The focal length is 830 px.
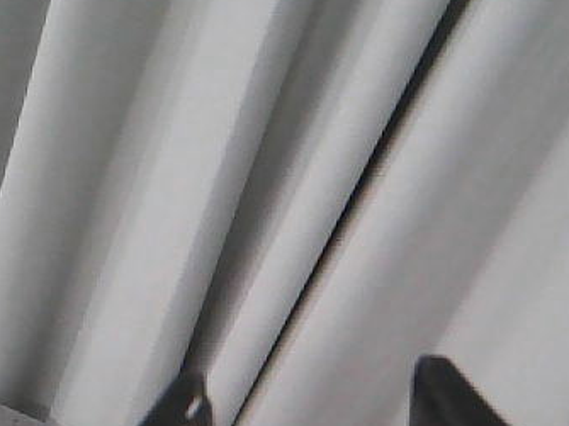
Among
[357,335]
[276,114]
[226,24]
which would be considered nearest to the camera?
[226,24]

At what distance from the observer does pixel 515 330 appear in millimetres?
632

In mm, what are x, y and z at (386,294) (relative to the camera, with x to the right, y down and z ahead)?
(77, 62, 632)

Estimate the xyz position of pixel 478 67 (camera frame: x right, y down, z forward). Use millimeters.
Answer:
(128, -96, 548)

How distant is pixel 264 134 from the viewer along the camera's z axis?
1.997 feet

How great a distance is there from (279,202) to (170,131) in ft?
0.310

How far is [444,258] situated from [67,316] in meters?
0.319

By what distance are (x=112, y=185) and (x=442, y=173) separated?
25.4 cm

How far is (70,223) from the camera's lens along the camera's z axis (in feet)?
2.187

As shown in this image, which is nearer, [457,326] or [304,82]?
[304,82]

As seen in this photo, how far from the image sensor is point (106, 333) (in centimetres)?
68.2

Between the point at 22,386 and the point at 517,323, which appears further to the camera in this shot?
the point at 22,386

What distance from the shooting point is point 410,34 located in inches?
21.52

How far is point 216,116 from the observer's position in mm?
582

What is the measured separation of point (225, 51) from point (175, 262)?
0.537 feet

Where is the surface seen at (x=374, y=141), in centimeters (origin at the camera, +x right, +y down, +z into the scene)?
(6.3, -5.0, 58.6)

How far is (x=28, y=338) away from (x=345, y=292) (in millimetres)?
279

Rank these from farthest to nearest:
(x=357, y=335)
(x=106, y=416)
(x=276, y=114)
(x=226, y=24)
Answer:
(x=106, y=416)
(x=357, y=335)
(x=276, y=114)
(x=226, y=24)

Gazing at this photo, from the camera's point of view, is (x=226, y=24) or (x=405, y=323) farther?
(x=405, y=323)

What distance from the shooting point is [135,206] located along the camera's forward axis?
64.1 centimetres

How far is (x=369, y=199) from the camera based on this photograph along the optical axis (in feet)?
1.972

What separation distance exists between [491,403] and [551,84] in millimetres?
252

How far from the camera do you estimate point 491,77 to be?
556 mm
